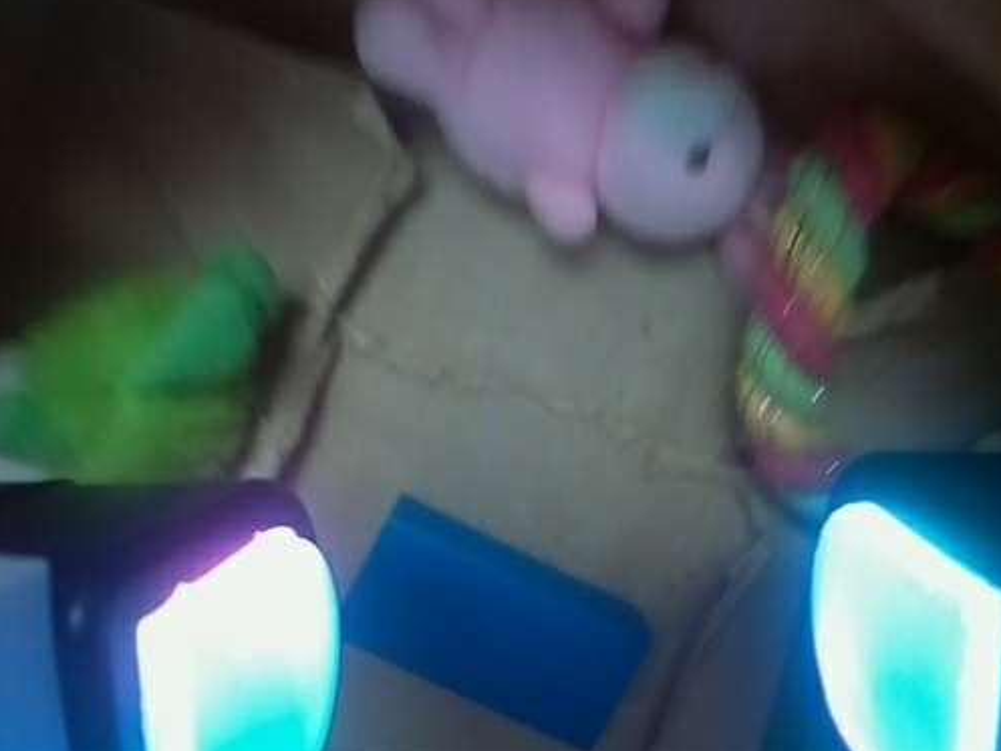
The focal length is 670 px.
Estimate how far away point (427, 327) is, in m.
0.152
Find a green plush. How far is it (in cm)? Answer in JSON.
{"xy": [123, 379], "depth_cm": 11.0}
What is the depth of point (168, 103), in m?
0.149
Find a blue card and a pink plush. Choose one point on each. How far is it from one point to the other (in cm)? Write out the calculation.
Blue card: pixel (498, 639), depth: about 14.0 cm
Pink plush: pixel (575, 105), depth: about 12.3 cm
Difference across the image: about 11.0 cm
Depth difference = 14.0 - 12.3 = 1.7 cm
Distance = sqrt(difference across the image^2 + depth difference^2) = sqrt(11.0^2 + 1.7^2) = 11.1 cm
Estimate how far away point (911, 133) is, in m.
0.129
